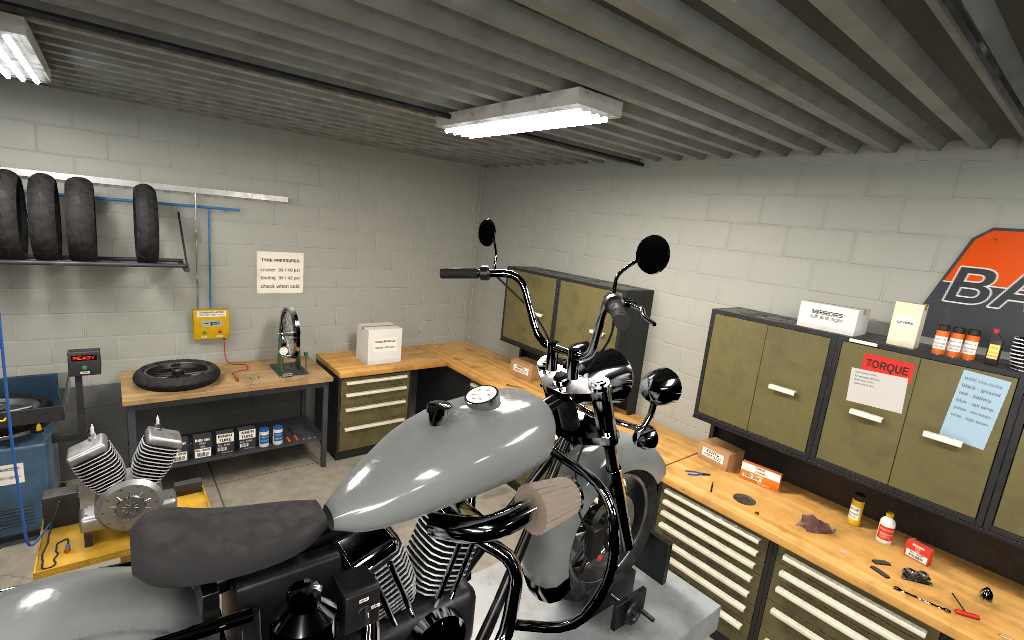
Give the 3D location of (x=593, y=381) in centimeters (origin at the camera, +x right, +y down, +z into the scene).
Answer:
(26.1, 19.7, 158.8)

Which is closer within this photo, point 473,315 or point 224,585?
point 224,585

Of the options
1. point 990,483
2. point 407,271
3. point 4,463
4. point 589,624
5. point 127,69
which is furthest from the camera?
point 407,271

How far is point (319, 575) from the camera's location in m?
1.172

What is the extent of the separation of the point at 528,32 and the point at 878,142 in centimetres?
215.1

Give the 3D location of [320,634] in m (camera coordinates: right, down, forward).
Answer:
(-0.403, 0.662, 1.044)

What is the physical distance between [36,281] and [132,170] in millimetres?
1078

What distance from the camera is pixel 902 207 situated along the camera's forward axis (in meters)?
2.826

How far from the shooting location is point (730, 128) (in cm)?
278.1

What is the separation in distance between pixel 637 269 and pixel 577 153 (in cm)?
109.5

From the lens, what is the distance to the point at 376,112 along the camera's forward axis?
332.5 centimetres

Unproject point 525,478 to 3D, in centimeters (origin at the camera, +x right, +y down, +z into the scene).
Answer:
(12.1, 142.6, 446.0)

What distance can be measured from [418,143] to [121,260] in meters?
2.539

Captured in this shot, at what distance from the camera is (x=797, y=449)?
2.960 m

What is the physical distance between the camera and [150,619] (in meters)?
0.957

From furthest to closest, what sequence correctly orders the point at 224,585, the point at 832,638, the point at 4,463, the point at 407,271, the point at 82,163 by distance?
1. the point at 407,271
2. the point at 82,163
3. the point at 4,463
4. the point at 832,638
5. the point at 224,585

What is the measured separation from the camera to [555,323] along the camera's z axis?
4.532m

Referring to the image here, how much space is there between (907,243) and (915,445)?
3.702 ft

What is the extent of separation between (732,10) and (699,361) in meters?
2.905

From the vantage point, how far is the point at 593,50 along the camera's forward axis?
178.3 centimetres

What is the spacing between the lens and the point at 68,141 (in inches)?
144.46

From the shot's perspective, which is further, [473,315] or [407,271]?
[473,315]

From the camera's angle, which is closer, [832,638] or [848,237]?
[832,638]
